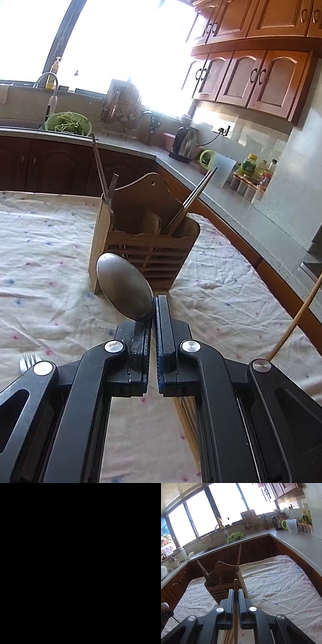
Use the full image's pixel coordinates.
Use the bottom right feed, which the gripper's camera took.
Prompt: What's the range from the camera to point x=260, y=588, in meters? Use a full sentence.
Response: The range from the camera to point x=260, y=588 is 0.411 m.

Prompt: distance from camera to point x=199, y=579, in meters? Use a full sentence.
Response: The distance from the camera to point x=199, y=579 is 0.676 m.

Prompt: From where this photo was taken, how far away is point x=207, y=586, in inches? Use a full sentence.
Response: Along the camera's viewing axis, point x=207, y=586 is 13.6 in out.

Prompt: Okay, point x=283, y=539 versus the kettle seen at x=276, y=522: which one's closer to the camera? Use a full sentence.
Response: For point x=283, y=539 versus the kettle seen at x=276, y=522, closer to the camera is point x=283, y=539.

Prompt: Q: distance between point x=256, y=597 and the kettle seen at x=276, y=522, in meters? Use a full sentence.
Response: From point x=256, y=597 to the kettle seen at x=276, y=522 it is 1.165 m.

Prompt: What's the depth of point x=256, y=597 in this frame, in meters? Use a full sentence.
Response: In this image, the depth of point x=256, y=597 is roughly 0.370 m.

